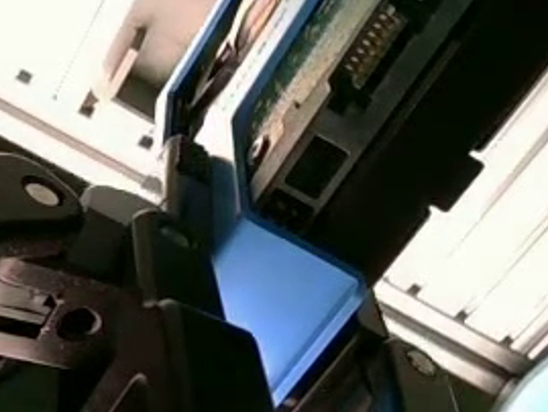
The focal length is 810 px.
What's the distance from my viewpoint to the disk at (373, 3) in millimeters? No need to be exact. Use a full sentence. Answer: The distance from the camera to the disk at (373, 3) comes out to 128 millimeters.
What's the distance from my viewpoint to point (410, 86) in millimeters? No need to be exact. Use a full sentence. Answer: The distance from the camera to point (410, 86) comes out to 125 millimeters.
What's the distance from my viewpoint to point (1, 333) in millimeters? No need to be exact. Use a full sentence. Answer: The distance from the camera to point (1, 333) comes out to 102 millimeters.
